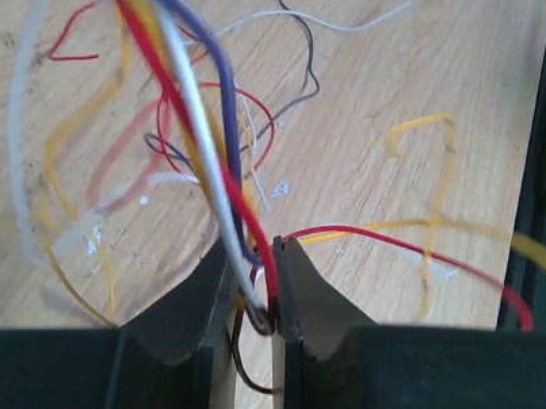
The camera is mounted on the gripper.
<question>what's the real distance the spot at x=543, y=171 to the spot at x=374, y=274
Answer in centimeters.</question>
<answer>18.2</answer>
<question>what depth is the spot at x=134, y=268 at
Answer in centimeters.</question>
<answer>27.8</answer>
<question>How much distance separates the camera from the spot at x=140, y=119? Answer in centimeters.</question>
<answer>31.1</answer>
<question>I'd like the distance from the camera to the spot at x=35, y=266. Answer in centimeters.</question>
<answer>26.0</answer>
